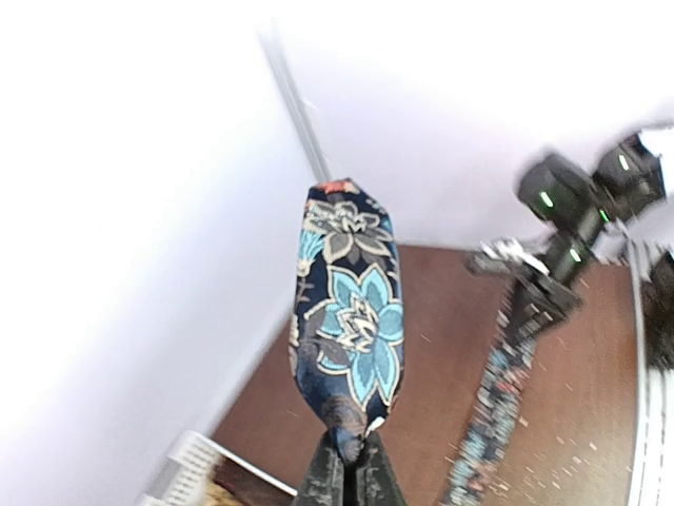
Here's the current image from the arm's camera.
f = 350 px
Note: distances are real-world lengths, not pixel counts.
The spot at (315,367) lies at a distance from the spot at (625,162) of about 369 millimeters.
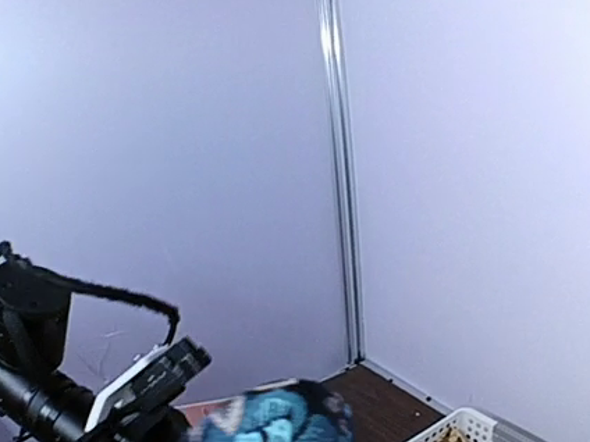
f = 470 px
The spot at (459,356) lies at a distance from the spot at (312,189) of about 402 millimeters.
